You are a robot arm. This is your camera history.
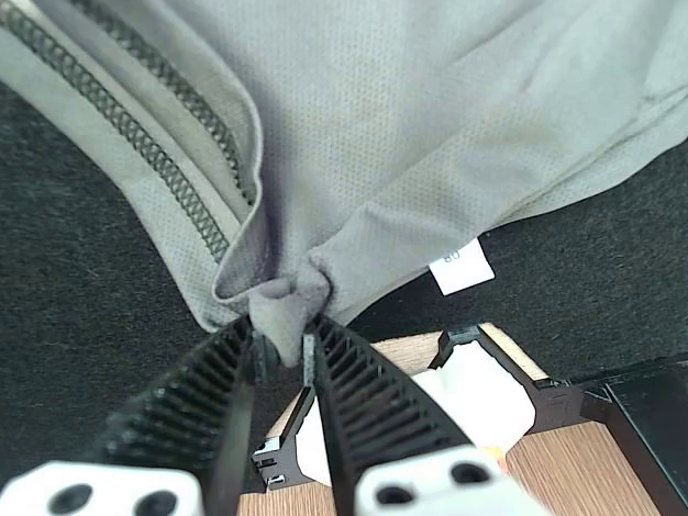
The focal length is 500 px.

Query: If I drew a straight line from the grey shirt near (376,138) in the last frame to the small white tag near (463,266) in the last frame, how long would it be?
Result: 5.9 cm
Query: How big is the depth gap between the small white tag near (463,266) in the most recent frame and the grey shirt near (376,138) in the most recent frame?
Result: 3.4 cm
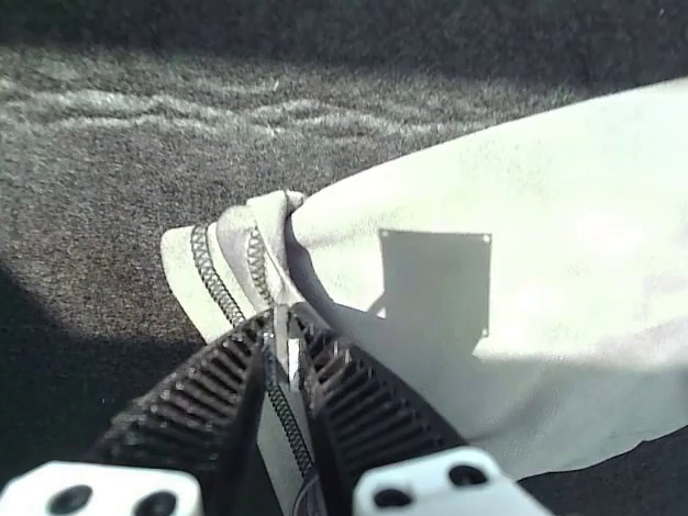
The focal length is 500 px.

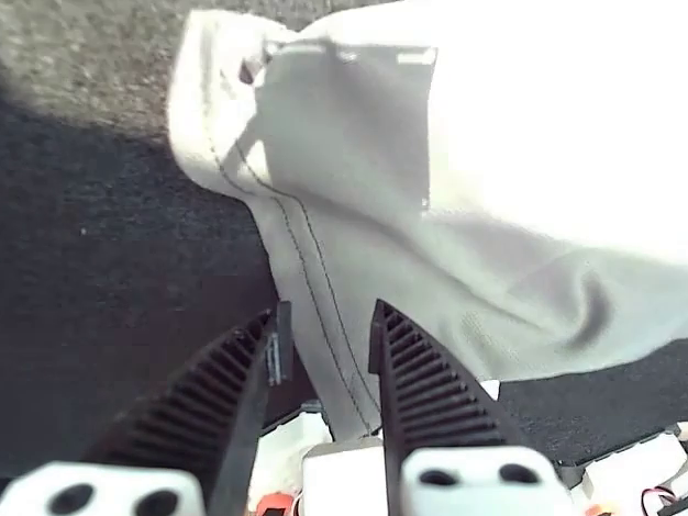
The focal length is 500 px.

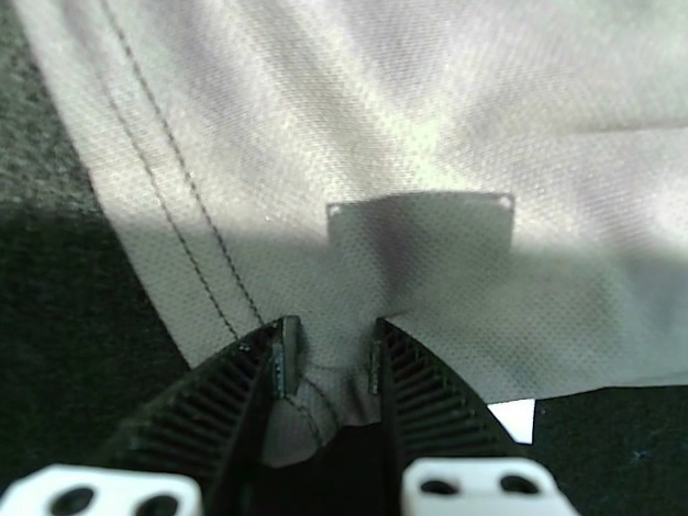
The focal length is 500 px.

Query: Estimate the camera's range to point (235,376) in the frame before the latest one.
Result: 10.4 cm
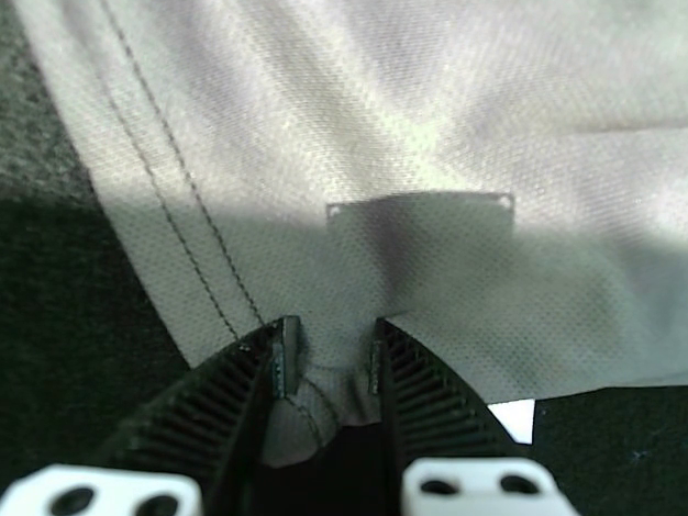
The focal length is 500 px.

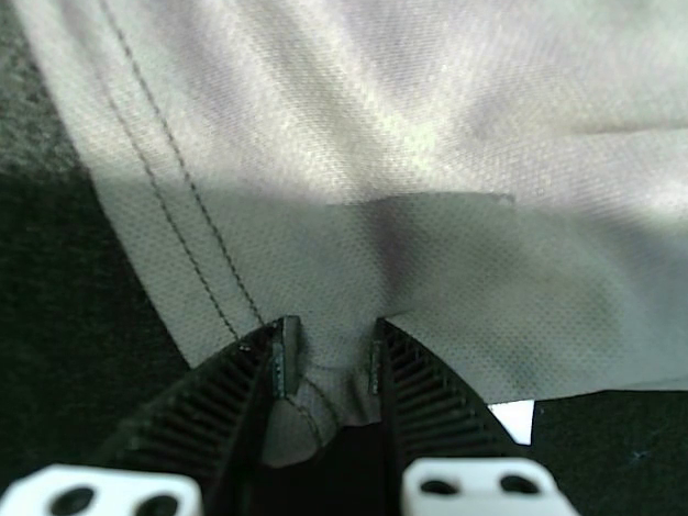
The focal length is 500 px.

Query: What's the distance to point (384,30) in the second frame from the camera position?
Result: 14.2 cm
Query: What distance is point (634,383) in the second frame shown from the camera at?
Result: 19.2 cm
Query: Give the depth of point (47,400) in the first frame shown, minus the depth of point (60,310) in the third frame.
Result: 3.2 cm
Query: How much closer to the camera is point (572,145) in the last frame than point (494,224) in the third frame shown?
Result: 2.6 cm
